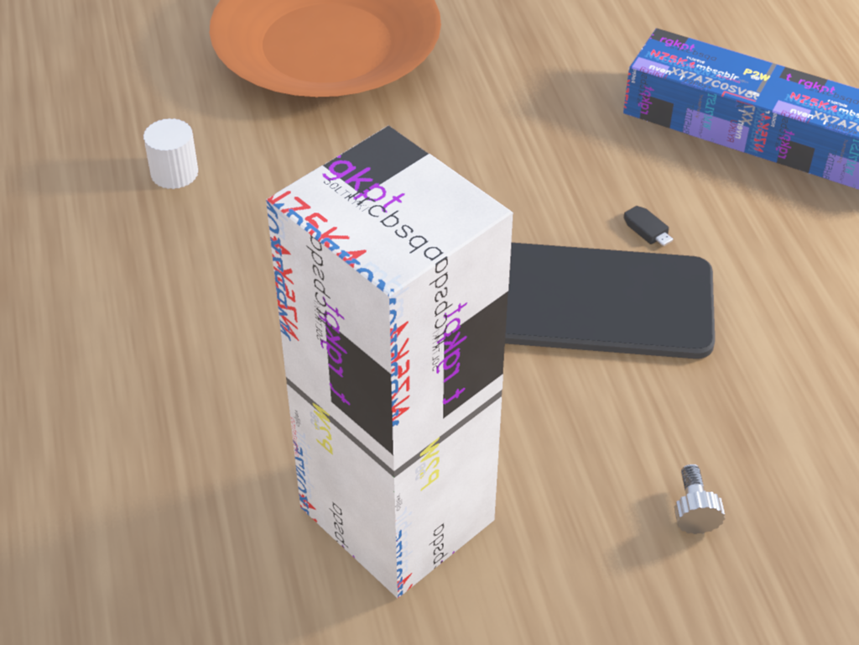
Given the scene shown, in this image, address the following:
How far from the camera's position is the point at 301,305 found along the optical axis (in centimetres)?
61.3

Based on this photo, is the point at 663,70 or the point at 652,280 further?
the point at 663,70

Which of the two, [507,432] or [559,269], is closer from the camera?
[507,432]

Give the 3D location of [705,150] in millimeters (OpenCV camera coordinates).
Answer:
(176, -110, 931)

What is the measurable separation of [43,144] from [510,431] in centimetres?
37.2

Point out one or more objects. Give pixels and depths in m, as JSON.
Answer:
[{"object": "phone", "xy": [610, 301], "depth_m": 0.832}, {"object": "plate", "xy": [324, 42], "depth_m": 0.999}]

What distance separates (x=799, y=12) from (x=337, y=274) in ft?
1.907

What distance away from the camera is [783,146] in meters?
0.910

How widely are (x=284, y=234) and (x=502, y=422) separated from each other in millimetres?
235

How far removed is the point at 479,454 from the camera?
2.244 feet

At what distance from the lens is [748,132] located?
3.005 ft

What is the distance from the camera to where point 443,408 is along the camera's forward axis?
2.073 feet

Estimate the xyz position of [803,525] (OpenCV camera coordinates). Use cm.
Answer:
(19.0, 10.3, 73.9)

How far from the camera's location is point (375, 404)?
61.0 centimetres

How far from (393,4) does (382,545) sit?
1.524 ft

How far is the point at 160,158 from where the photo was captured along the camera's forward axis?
88.9 centimetres

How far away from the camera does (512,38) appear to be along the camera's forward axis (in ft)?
3.310
